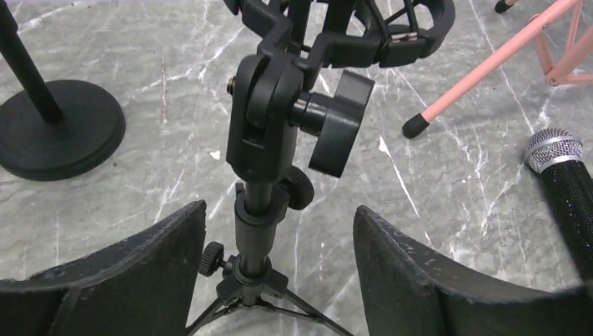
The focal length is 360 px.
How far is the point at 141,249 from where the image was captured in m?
0.09

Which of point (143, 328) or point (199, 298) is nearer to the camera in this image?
point (143, 328)

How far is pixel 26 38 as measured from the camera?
1.350 ft

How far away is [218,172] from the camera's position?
346 millimetres

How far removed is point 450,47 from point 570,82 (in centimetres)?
15.5

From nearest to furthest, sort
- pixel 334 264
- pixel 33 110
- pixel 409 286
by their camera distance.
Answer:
pixel 409 286, pixel 334 264, pixel 33 110

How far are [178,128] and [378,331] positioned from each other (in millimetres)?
313

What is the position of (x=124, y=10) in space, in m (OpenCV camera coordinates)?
(-0.224, -0.205, 0.464)

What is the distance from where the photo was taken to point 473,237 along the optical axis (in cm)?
34.4

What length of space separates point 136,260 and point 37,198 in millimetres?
287

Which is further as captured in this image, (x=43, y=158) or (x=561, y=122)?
(x=561, y=122)

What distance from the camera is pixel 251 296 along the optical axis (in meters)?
0.24

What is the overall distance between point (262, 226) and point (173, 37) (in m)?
0.38

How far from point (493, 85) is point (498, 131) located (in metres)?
0.08

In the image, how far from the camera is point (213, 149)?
360mm

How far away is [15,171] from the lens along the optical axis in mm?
308

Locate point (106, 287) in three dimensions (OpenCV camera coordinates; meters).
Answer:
(-0.038, 0.024, 0.071)

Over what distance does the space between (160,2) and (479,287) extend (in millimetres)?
528

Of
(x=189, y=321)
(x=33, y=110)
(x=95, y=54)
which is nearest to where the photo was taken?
(x=189, y=321)

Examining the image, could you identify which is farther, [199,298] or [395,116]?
[395,116]

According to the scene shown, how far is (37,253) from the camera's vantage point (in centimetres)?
28.1

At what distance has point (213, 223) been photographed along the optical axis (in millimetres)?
316

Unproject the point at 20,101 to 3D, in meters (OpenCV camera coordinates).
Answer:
(-0.264, -0.064, 0.338)
